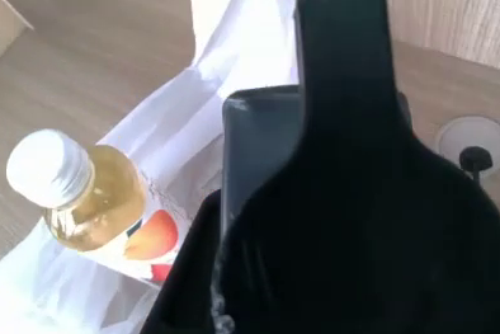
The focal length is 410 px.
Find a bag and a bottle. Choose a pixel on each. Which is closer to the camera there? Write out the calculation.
Bag: at (70, 327), depth: about 29.9 cm
Bottle: at (112, 217), depth: about 25.4 cm
Depths: 25.4 < 29.9
Answer: bottle
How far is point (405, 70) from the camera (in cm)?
39.3
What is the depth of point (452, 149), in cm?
35.3
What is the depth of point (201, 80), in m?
0.38
